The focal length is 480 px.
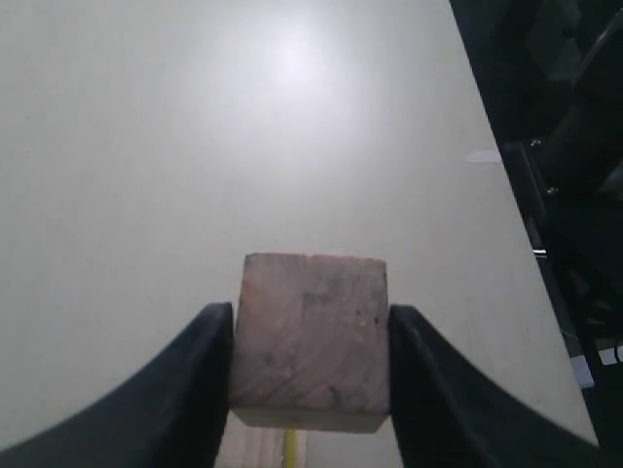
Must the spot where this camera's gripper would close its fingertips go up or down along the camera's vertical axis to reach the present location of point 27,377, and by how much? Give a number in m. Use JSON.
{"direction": "down", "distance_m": 0.097}

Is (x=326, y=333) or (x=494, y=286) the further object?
(x=494, y=286)

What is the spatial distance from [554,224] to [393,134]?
0.203 m

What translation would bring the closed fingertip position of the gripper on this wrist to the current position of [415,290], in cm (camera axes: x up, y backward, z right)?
(-4.1, -32.6, 9.6)

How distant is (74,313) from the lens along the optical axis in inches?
16.20

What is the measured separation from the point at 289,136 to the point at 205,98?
0.120m

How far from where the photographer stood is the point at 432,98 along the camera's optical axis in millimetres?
624

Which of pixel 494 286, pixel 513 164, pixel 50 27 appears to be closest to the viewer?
pixel 494 286

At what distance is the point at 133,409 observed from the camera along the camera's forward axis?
0.247ft

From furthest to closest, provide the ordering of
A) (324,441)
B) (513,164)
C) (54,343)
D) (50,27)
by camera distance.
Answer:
1. (50,27)
2. (513,164)
3. (54,343)
4. (324,441)

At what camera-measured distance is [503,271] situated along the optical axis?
1.527ft

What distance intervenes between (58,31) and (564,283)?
0.698 m

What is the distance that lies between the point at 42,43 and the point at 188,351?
0.685 meters

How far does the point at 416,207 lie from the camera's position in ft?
1.669

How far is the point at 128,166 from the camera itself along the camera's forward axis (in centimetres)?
51.8

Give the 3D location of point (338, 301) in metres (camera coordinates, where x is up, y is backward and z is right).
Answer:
(-0.021, -0.114, 0.007)

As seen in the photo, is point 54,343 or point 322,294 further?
point 54,343

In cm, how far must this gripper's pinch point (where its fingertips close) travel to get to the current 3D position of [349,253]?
34.9

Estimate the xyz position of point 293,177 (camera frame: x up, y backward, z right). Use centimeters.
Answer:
(3.7, -52.3, -1.8)

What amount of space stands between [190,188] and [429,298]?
26.6 cm

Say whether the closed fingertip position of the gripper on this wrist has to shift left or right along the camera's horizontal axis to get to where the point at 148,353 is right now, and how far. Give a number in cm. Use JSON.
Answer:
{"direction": "left", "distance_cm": 13.4}

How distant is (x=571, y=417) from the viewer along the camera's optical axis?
38.4 cm

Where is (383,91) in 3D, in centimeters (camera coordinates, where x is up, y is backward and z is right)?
(15.8, -62.9, 9.6)

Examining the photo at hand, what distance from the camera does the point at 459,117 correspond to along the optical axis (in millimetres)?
606

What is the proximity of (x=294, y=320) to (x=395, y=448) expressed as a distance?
51mm

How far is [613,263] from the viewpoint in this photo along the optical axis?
1.491 feet

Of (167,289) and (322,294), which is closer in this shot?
(322,294)
